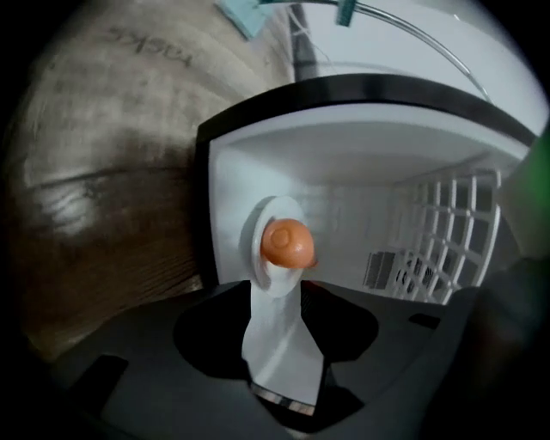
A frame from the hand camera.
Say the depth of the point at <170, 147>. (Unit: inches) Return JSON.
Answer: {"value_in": 3.4}
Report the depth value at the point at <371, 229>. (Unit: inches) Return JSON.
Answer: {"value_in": 7.7}
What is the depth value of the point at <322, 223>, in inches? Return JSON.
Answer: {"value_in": 9.4}
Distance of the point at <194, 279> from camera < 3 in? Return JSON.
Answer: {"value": false}
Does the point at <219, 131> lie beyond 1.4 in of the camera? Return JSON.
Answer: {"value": true}
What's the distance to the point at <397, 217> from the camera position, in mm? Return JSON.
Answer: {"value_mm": 172}
